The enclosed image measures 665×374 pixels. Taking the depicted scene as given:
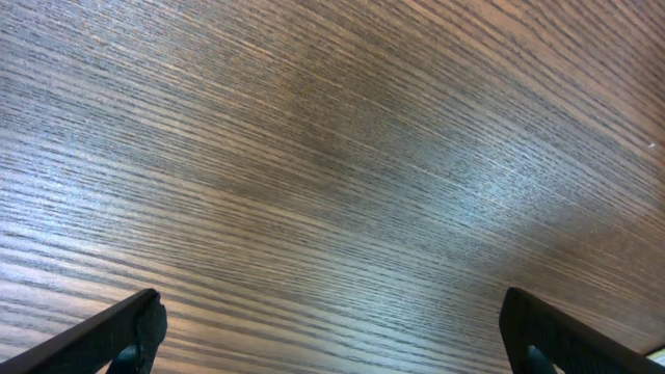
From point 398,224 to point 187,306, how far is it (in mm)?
92

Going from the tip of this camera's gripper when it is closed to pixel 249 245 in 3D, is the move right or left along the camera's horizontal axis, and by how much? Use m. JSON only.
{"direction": "left", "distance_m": 0.031}

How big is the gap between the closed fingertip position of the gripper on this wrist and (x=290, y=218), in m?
0.043

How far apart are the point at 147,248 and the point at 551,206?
0.564ft

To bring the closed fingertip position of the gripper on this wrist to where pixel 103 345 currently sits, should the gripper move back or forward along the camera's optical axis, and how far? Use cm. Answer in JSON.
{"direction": "back", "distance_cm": 2.4}

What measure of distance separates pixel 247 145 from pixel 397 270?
8.4 centimetres

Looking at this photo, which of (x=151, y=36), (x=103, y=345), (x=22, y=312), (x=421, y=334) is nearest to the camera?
(x=103, y=345)

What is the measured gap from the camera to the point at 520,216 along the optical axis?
15.3cm

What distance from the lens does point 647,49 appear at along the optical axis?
0.134 meters

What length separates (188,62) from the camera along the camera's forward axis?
10.2 cm

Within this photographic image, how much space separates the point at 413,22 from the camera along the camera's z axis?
11.2 cm

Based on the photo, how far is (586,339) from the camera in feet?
0.215

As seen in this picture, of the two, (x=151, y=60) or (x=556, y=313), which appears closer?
(x=556, y=313)

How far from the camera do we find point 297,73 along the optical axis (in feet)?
0.361

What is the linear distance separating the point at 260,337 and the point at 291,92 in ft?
0.345

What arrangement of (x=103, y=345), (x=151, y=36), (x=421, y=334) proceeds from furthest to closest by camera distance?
(x=421, y=334), (x=151, y=36), (x=103, y=345)

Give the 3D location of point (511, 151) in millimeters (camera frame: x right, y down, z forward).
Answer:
(74, -15, 139)

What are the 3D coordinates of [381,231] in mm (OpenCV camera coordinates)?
(20, 18, 140)

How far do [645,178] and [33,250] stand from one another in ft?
0.845

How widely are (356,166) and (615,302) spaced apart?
0.182 metres

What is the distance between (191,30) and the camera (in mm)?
99

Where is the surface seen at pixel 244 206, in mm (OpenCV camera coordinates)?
(-32, 7, 123)

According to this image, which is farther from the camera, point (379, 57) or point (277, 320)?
point (277, 320)

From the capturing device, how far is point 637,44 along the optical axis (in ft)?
0.434

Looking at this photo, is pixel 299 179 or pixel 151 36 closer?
pixel 151 36

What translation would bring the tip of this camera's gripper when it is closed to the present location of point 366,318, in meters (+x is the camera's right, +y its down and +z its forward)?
(0.016, 0.027, 0.061)

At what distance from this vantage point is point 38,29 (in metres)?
0.092
